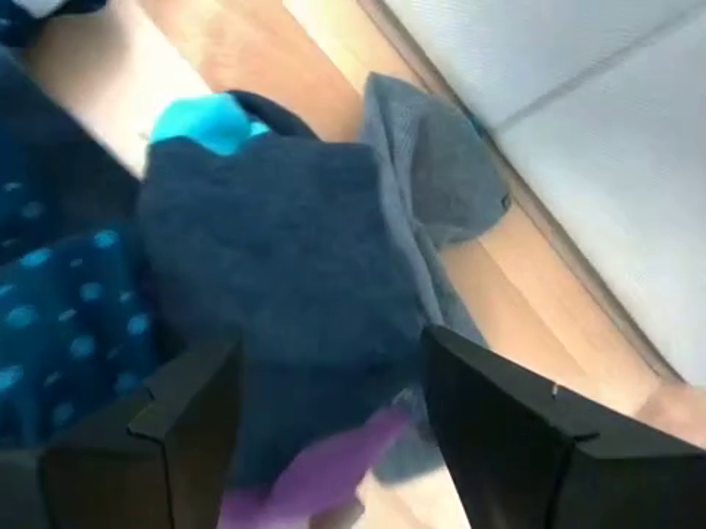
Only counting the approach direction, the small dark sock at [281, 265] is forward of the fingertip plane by 3.7 cm.
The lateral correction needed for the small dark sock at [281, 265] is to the left.
